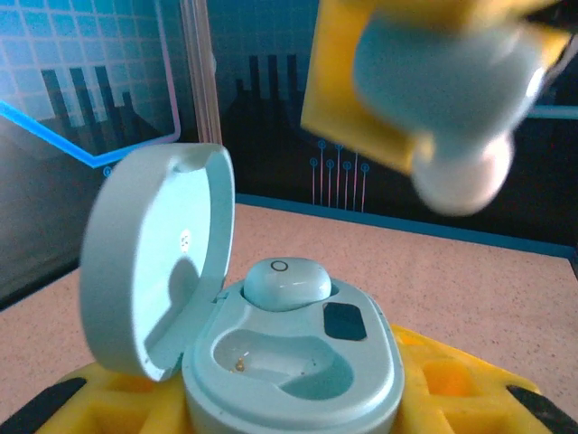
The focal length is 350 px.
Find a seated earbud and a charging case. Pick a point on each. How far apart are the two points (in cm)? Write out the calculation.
Seated earbud: pixel (284, 282), depth ≈ 7.9 cm
Charging case: pixel (294, 367), depth ≈ 6.3 cm
Difference across the image ≈ 1.2 cm
Depth difference = 7.9 - 6.3 = 1.6 cm
Distance = √(difference across the image² + depth difference²) = √(1.2² + 1.6²) = 2.0 cm
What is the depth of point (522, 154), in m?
0.56
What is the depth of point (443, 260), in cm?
54.3
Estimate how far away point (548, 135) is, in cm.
53.7
